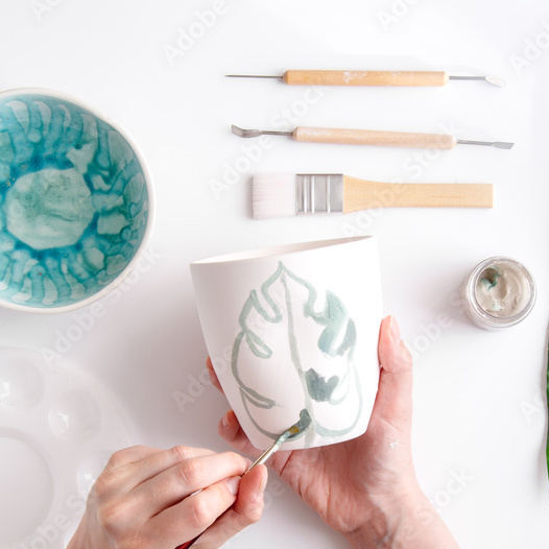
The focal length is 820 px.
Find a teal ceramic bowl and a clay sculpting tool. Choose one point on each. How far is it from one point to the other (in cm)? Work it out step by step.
Teal ceramic bowl: pixel (36, 201), depth ≈ 49.5 cm
Clay sculpting tool: pixel (372, 138), depth ≈ 50.7 cm
Offset in the image plane ≈ 20.8 cm
Depth offset = 50.7 - 49.5 = 1.2 cm
Straight-line distance = sqrt(offset in the image plane^2 + depth offset^2) = sqrt(20.8^2 + 1.2^2) = 20.8 cm
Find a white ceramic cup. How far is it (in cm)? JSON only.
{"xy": [295, 337], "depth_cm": 38.3}
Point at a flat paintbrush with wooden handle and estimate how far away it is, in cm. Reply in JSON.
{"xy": [355, 195], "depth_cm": 50.5}
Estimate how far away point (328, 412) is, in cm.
40.1
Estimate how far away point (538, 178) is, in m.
0.516
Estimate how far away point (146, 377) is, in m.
0.511
